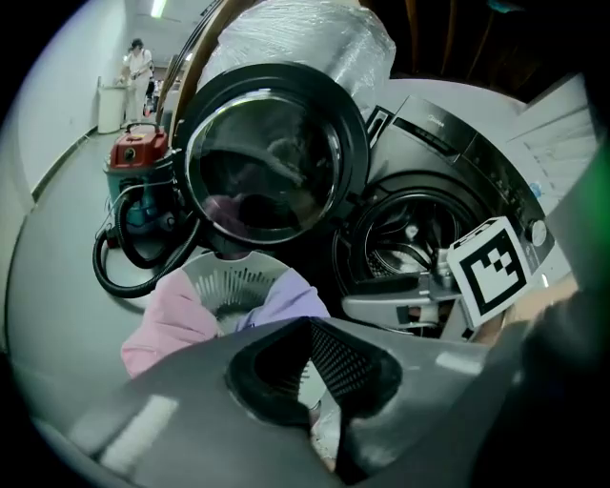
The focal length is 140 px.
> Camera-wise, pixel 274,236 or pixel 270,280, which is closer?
Pixel 274,236
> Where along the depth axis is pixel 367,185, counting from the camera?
~363 mm
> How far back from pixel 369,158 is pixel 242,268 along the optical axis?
~76 mm
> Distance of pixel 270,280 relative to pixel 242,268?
~84 mm
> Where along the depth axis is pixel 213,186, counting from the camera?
~242 mm
